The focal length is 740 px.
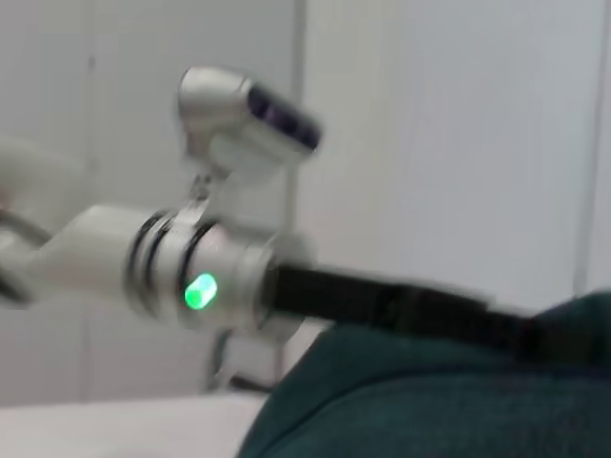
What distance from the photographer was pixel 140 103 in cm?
114.7

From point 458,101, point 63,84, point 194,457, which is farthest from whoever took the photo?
point 63,84

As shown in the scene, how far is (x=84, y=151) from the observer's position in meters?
1.139

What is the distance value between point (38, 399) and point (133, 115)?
0.503m

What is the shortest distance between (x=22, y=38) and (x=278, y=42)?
1.241 ft

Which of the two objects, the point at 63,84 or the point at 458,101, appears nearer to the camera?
the point at 458,101

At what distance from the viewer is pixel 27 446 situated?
60.2cm

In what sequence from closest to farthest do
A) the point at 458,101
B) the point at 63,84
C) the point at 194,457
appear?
1. the point at 194,457
2. the point at 458,101
3. the point at 63,84

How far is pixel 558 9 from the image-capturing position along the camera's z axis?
64.1cm

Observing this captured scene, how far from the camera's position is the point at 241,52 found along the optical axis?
46.04 inches

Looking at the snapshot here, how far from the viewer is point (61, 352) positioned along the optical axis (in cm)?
123.3

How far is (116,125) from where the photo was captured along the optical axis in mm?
1144

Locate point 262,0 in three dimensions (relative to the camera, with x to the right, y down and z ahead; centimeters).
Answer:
(-6.7, -35.1, 116.4)

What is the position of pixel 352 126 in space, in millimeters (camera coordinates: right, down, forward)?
(63, -138, 1014)

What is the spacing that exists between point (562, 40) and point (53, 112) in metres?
0.761

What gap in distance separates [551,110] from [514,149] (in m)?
0.058

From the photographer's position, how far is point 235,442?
628mm

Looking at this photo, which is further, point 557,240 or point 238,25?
point 238,25

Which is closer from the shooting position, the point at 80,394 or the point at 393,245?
the point at 393,245

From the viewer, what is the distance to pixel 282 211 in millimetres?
1212

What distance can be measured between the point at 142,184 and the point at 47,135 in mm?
157

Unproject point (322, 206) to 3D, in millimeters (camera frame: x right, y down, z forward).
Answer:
(26, -33, 1104)

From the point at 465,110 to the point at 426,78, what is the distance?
0.087 m
